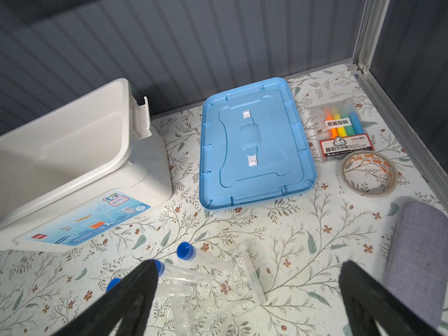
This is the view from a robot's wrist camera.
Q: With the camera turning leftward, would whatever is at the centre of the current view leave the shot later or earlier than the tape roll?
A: later
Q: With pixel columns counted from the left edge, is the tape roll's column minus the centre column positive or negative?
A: positive
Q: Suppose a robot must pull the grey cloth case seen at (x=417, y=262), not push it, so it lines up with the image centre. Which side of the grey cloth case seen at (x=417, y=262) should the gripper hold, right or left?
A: left
